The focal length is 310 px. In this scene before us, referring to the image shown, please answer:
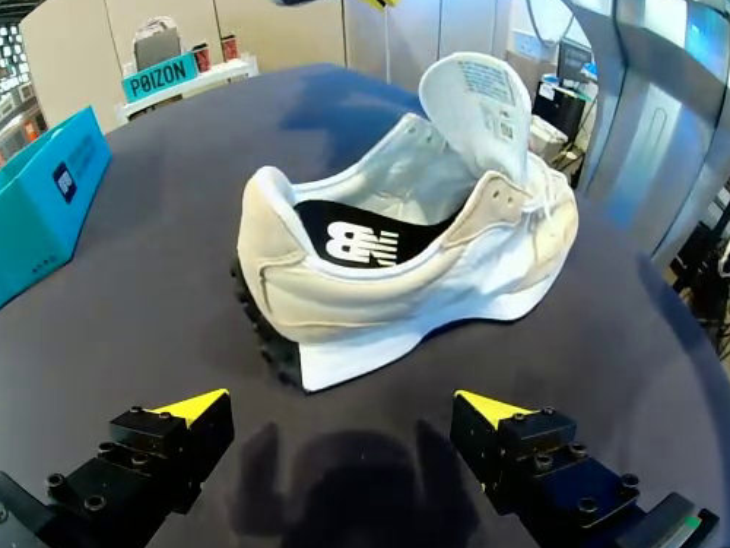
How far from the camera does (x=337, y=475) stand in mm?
147

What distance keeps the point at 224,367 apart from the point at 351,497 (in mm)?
119

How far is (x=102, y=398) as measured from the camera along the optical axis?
161 millimetres

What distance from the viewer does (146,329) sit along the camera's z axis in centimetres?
20.5

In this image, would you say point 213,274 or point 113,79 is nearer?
point 213,274

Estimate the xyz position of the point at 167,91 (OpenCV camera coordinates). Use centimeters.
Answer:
(-98.0, -93.9, 112.3)

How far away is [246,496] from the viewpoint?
13.4 cm

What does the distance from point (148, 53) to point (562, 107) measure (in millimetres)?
2753

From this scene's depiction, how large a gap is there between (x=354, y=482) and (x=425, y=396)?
6.9 centimetres

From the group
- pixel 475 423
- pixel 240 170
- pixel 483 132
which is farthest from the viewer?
pixel 240 170

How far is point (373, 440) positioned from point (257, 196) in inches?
5.68

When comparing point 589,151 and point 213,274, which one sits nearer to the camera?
point 213,274

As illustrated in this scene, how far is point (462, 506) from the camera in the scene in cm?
13.3

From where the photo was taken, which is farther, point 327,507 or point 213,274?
point 213,274

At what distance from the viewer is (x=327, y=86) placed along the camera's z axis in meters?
0.608

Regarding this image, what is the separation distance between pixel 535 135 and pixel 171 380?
2.320 meters

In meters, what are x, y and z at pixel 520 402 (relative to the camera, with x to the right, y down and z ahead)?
(0.104, 0.083, 0.173)

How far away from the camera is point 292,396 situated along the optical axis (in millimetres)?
179

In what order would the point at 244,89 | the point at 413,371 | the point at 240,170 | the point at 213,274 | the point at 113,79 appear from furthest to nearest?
the point at 113,79 → the point at 244,89 → the point at 240,170 → the point at 213,274 → the point at 413,371

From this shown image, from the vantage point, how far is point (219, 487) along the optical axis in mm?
136

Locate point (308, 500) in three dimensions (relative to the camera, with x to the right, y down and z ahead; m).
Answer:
(-0.029, 0.126, 0.136)

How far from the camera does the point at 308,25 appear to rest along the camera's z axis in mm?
1494
